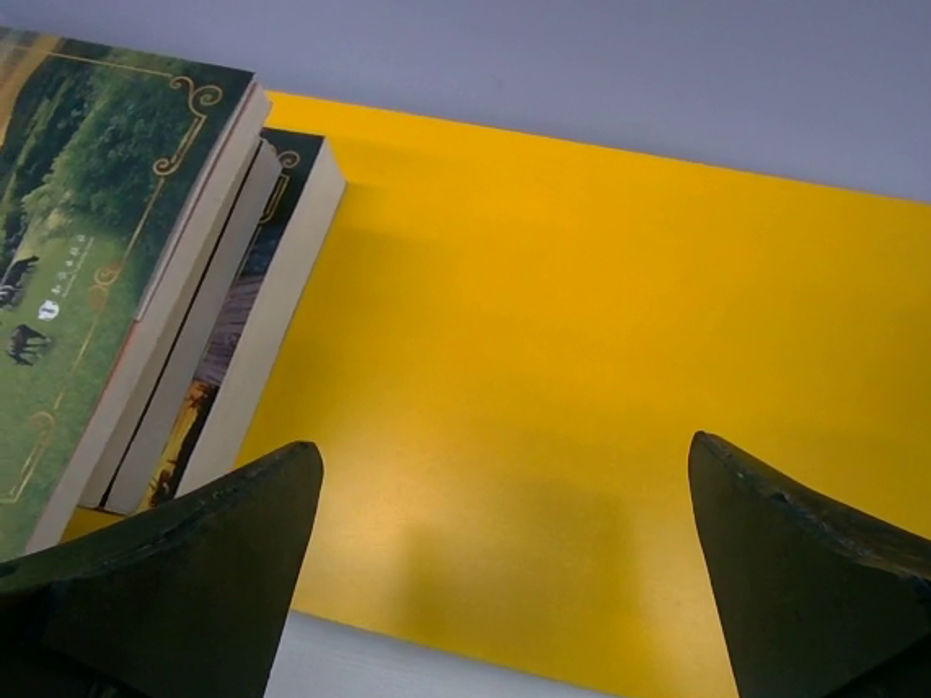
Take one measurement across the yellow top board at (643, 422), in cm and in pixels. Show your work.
Actual span ≈ 19.5 cm
Edges: (598, 688), (687, 164)
Span in pixels = sqrt((687 - 598)^2 + (688 - 164)^2) = 532 px
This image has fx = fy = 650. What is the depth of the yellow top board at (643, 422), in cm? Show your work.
Depth = focal length * actual span / span in pixels = 650 * 19.5 / 532 = 23.8 cm
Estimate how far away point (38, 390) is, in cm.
15.1
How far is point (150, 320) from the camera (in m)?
0.17
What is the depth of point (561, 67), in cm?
34.3
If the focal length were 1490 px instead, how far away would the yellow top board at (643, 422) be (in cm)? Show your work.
Depth = focal length * actual span / span in pixels = 1490 * 19.5 / 532 = 54.6 cm
